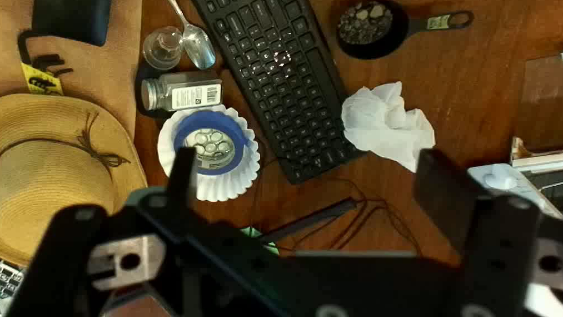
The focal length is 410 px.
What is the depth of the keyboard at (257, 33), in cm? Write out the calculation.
Real span ≈ 13.5 cm
Opposite edges: (221, 53), (310, 5)
Span in the image = sqrt((310 - 221)^2 + (53 - 5)^2) = 101 px
Distance = focal length * real span / span in the image = 410 * 13.5 / 101 = 54.8 cm
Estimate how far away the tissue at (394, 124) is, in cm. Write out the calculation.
Real span ≈ 10.2 cm
Opposite edges: (361, 149), (416, 109)
Span in the image = sqrt((416 - 361)^2 + (149 - 109)^2) = 68 px
Distance = focal length * real span / span in the image = 410 * 10.2 / 68 = 61.5 cm
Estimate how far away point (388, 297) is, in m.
0.083
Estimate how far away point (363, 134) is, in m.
0.580
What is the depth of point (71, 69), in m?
0.616
